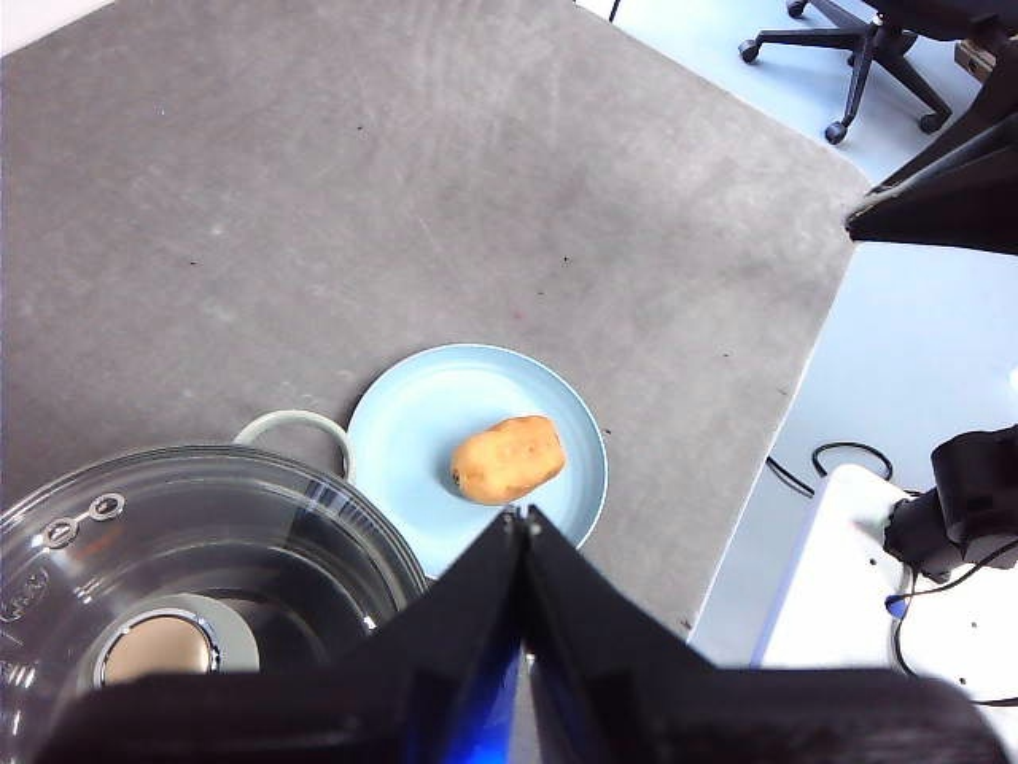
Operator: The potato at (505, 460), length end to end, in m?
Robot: approximately 0.088 metres
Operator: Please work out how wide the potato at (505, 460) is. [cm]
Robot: approximately 5.8 centimetres
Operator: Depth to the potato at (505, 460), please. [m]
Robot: approximately 0.526 metres
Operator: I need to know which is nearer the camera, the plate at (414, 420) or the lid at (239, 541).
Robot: the lid
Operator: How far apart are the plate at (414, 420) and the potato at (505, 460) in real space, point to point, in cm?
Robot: approximately 9.0 centimetres
